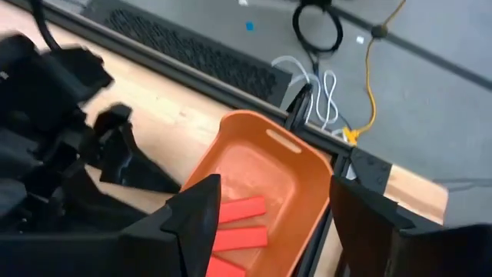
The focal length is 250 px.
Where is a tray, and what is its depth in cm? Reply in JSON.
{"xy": [273, 188], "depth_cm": 33.4}
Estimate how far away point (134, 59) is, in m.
0.346
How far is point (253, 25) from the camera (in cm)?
139.4
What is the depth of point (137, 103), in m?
0.343
